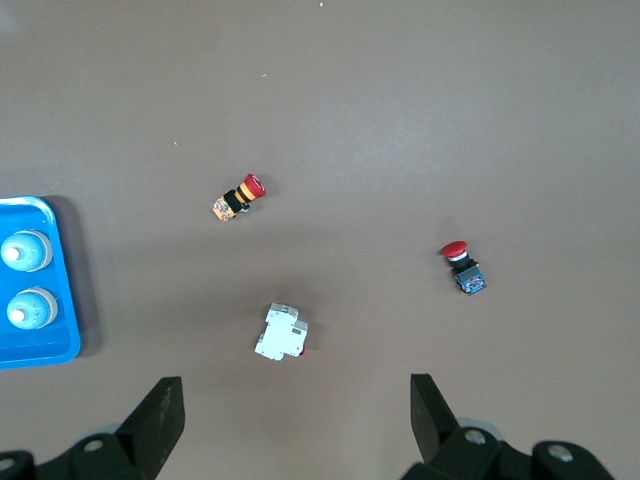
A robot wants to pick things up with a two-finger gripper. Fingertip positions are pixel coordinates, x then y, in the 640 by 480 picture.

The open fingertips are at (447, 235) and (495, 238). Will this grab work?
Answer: No

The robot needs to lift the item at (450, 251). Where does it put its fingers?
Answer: [[444, 273], [479, 257]]

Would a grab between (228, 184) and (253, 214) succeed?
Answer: Yes

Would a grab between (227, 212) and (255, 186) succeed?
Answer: No

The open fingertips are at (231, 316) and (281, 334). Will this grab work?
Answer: No

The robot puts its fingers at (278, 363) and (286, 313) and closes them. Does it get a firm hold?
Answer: No

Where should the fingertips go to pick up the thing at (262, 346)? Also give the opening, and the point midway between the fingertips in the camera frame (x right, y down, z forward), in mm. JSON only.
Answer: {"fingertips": [[259, 321], [310, 339]], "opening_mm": 85, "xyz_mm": [-59, 141, 613]}

